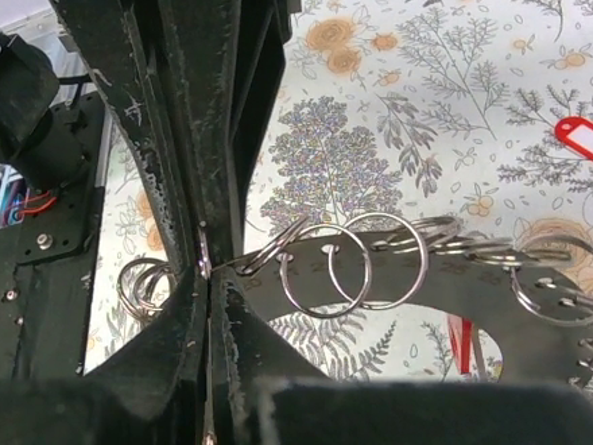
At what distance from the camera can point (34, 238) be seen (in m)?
0.506

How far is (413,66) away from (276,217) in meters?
0.173

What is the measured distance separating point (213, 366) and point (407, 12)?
506 mm

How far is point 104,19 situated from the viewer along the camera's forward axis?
0.126 metres

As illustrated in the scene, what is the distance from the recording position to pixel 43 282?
0.480 meters

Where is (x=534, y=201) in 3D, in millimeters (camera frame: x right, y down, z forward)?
(152, -14, 404)

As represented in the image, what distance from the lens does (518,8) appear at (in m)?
0.498

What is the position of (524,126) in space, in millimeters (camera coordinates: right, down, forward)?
(159, -69, 436)

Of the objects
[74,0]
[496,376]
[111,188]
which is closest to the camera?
[74,0]

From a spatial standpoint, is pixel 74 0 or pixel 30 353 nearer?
pixel 74 0

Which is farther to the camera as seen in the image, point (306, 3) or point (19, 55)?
point (306, 3)

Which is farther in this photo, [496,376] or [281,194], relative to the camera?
[281,194]

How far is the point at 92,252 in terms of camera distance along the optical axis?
1.587 ft

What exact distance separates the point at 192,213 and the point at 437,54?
40.0 cm

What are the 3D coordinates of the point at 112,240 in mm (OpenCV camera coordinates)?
(-159, 16, 486)

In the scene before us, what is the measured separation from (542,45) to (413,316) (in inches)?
9.55

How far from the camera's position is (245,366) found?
84 millimetres

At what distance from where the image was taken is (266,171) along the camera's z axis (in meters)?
0.480

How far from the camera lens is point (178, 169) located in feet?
0.471

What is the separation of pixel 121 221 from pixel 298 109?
0.595ft

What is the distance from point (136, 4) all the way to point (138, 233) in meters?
0.367

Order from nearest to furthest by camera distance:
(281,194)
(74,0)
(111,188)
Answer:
(74,0) → (281,194) → (111,188)

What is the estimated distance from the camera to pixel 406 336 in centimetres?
37.7
